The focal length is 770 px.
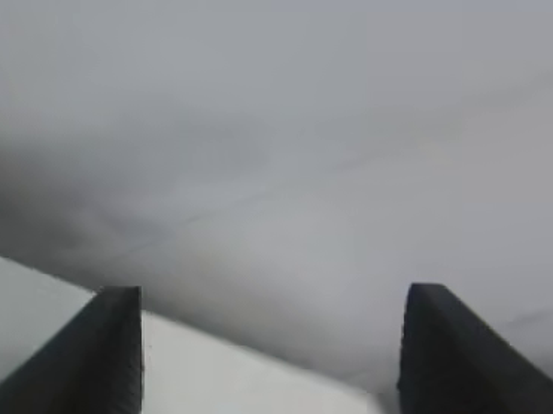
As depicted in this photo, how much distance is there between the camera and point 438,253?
2.290ft

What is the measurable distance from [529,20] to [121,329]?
0.39 meters

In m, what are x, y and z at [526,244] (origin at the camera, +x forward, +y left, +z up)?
(0.703, -0.228, -0.034)

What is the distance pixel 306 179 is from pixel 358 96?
9.8 cm

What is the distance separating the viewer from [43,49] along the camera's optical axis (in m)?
0.41

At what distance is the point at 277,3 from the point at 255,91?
0.246ft

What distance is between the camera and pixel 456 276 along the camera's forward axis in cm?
74.6

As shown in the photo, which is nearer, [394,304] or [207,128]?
[207,128]

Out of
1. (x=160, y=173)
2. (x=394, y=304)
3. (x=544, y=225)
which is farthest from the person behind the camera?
(x=394, y=304)

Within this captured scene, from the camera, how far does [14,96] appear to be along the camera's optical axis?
0.43m

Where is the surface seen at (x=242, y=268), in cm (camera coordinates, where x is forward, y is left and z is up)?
(67.2, 3.0, -5.4)

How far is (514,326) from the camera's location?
88.8cm

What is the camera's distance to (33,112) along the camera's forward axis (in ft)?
1.48

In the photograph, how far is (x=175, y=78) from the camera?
1.453 feet

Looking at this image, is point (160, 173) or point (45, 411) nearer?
point (45, 411)

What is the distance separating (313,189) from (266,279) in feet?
0.49

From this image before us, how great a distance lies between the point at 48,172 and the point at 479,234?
37.2 cm

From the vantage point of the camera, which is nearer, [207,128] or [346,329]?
[207,128]

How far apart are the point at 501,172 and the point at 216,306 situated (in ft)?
0.98

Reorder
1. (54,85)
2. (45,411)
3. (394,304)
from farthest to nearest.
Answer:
1. (394,304)
2. (54,85)
3. (45,411)

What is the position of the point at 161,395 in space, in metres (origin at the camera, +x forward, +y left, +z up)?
(0.515, 0.075, -0.124)

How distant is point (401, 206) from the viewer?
0.61 metres

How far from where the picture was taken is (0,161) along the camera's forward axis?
1.592ft
